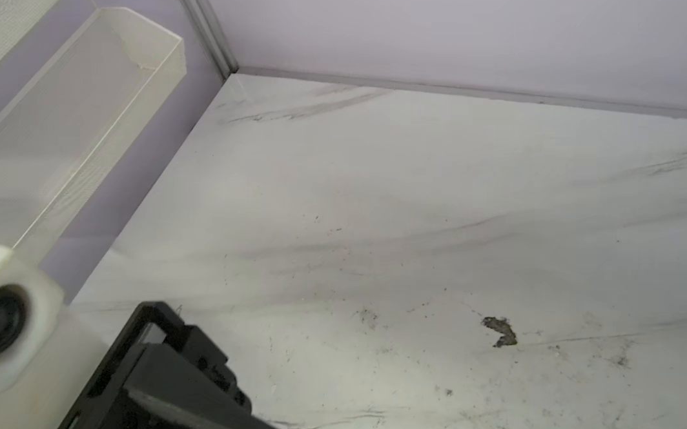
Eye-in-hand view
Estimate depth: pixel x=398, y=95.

~640 mm

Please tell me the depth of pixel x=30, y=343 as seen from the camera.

~112 mm

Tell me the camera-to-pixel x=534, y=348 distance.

~428 mm

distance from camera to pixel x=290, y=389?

~446 mm

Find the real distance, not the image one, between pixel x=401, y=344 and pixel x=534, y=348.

~113 mm

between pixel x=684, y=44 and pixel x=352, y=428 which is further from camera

pixel x=684, y=44

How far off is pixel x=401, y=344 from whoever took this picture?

~451 mm

